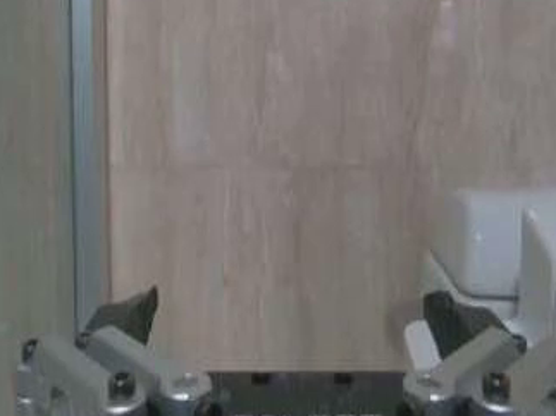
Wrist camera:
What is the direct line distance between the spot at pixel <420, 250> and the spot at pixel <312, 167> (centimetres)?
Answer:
13.1 cm or so.
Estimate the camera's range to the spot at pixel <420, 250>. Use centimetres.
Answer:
It's about 58.4 cm away.
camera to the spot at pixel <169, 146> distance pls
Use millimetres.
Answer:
Looks like 555 mm.
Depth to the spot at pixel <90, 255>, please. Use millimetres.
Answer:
I'd say 517 mm.
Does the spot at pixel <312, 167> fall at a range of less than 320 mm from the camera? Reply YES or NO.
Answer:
NO
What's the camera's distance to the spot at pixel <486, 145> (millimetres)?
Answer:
Depth: 597 mm.
